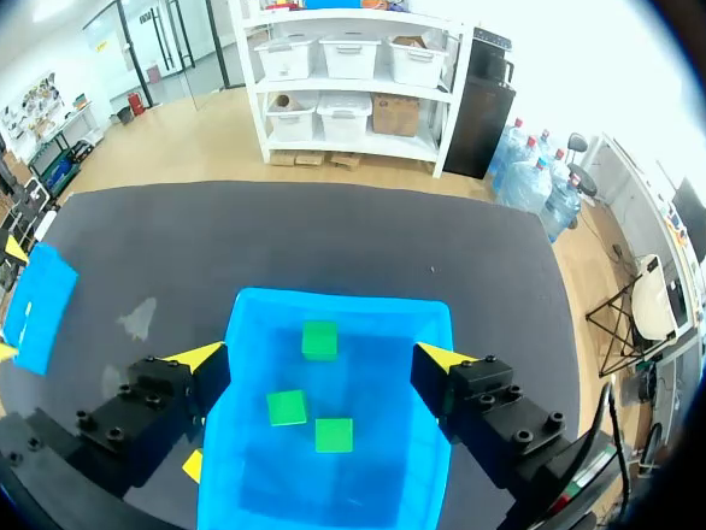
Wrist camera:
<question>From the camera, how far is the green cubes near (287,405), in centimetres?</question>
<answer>Approximately 17.8 centimeters</answer>
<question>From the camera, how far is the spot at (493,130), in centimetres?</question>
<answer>Approximately 117.5 centimeters</answer>
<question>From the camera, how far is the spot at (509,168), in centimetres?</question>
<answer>Approximately 115.9 centimeters</answer>
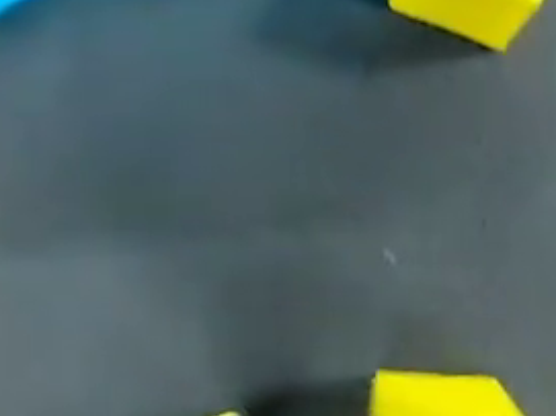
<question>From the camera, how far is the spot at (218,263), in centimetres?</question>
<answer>Approximately 10.7 centimeters</answer>
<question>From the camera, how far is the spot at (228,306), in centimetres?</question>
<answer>Approximately 10.6 centimeters</answer>
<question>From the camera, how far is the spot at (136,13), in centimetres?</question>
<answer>Approximately 11.5 centimeters</answer>
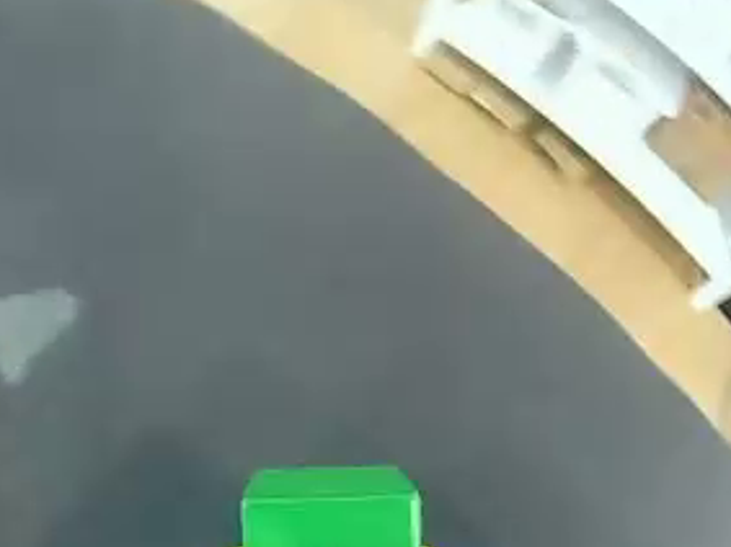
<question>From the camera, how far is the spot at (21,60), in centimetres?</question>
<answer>Approximately 32.7 centimeters</answer>
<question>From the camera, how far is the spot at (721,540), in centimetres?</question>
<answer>Approximately 26.8 centimeters</answer>
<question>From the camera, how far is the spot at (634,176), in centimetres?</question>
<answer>Approximately 129.5 centimeters</answer>
